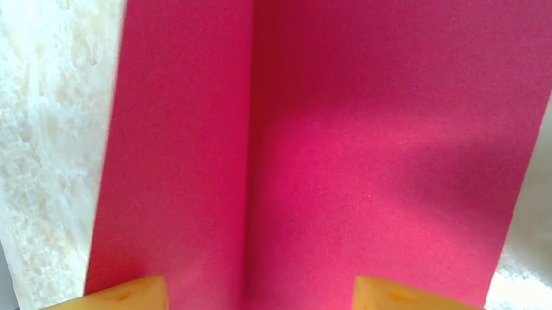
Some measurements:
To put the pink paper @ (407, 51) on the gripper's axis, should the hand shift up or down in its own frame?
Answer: Up.
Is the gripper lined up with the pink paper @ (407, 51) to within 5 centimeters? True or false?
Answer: False
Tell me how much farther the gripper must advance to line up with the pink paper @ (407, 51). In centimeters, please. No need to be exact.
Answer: 4 centimeters forward.
